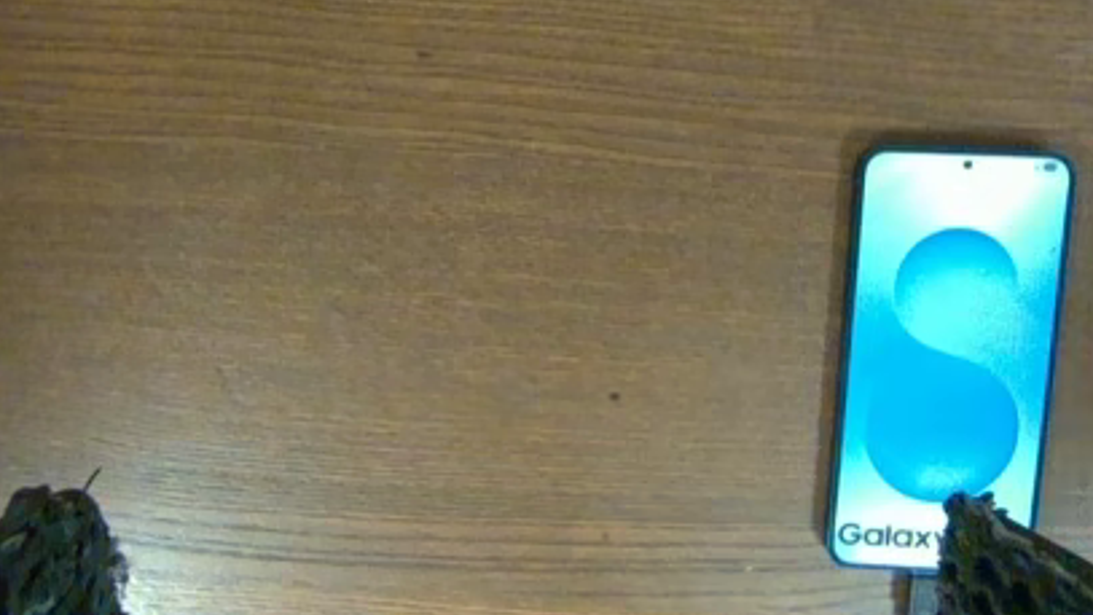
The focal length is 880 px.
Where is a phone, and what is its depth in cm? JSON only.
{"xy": [954, 288], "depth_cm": 31.6}
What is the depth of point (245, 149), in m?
0.327
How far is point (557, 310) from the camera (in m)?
0.330
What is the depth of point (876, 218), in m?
0.315
